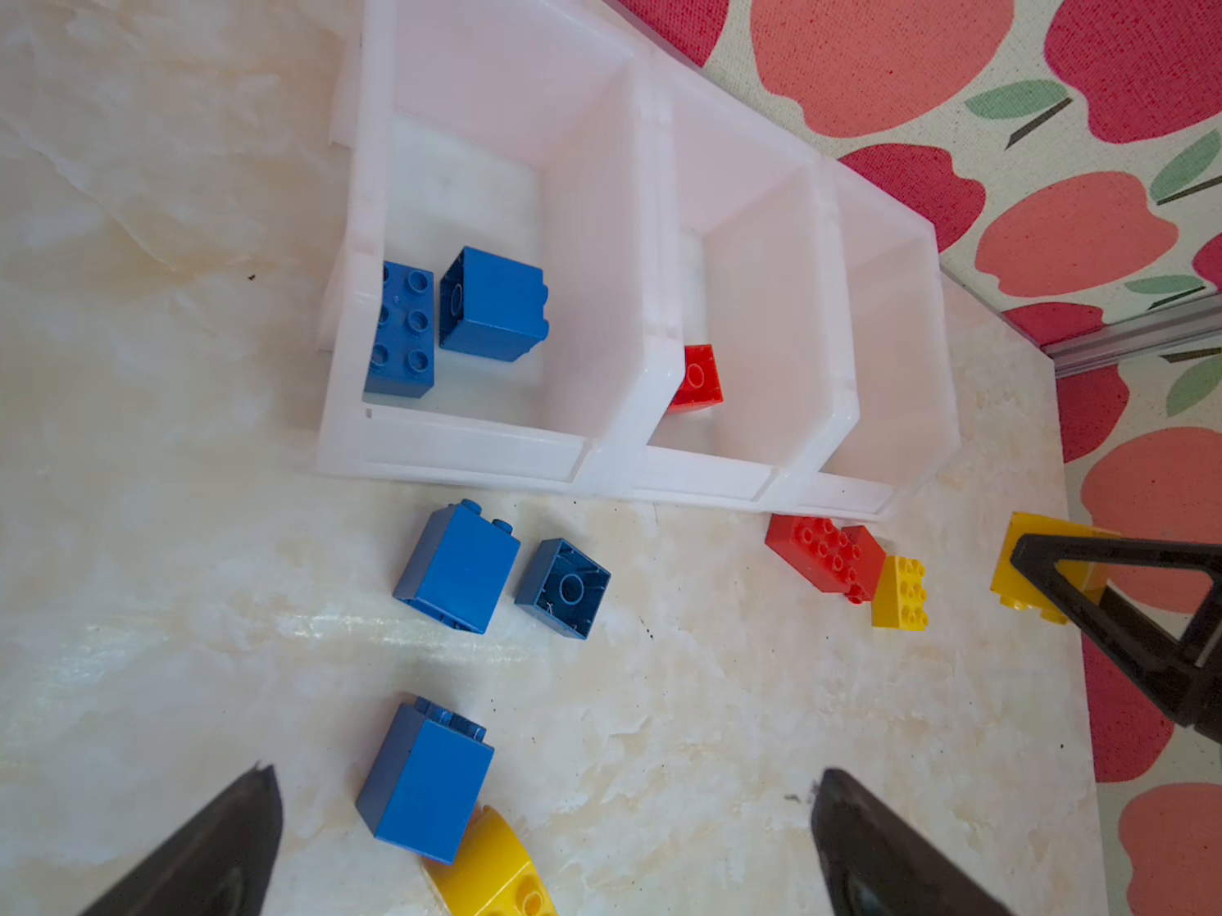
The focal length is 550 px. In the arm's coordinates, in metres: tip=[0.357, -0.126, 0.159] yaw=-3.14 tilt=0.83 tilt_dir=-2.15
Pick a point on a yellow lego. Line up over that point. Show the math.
Yellow lego: at (493, 892)
Where the gripper would land: (358, 686)
Gap right in the image ≈ 0.043 m
Gap up in the image ≈ -0.064 m
Image right, in the arm's axes = (cos(yaw), sin(yaw)) = (cos(-3.14), sin(-3.14)) = (-1.000, -0.002)
Image up, in the arm's axes = (-sin(yaw), cos(yaw)) = (0.002, -1.000)
Move = gap right · image right + gap up · image up = 0.043 · (-1.000, -0.002) + (-0.064) · (0.002, -1.000) = (-0.043, 0.064) m
New position = tip + move = (0.357, -0.126) + (-0.043, 0.064) = (0.314, -0.062) m
Length of the move = √((-0.043)² + 0.064²) = 0.077 m
Lined up to begin with (within 0.02 m)? 0.077 ≥ 0.02, so no
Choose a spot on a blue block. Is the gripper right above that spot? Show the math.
Blue block: at (433, 759)
Where the gripper would land: (358, 686)
Gap right in the image ≈ 0.021 m
Gap up in the image ≈ -0.021 m
Image right, in the arm's axes = (cos(yaw), sin(yaw)) = (cos(-3.14), sin(-3.14)) = (-1.000, -0.002)
Image up, in the arm's axes = (-sin(yaw), cos(yaw)) = (0.002, -1.000)
Move = gap right · image right + gap up · image up = 0.021 · (-1.000, -0.002) + (-0.021) · (0.002, -1.000) = (-0.021, 0.021) m
New position = tip + move = (0.357, -0.126) + (-0.021, 0.021) = (0.336, -0.105) m
Length of the move = √((-0.021)² + 0.021²) = 0.030 m
Lined up (within 0.02 m)? 0.030 ≥ 0.02, so no
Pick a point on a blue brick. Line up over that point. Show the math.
Blue brick: at (466, 550)
Where the gripper would land: (358, 686)
Gap right in the image ≈ 0.031 m
Gap up in the image ≈ 0.049 m
Image right, in the arm's axes = (cos(yaw), sin(yaw)) = (cos(-3.14), sin(-3.14)) = (-1.000, -0.002)
Image up, in the arm's axes = (-sin(yaw), cos(yaw)) = (0.002, -1.000)
Move = gap right · image right + gap up · image up = 0.031 · (-1.000, -0.002) + 0.049 · (0.002, -1.000) = (-0.031, -0.049) m
New position = tip + move = (0.357, -0.126) + (-0.031, -0.049) = (0.326, -0.175) m
Length of the move = √((-0.031)² + (-0.049)²) = 0.058 m
Lined up to begin with (within 0.02 m)? 0.058 ≥ 0.02, so no
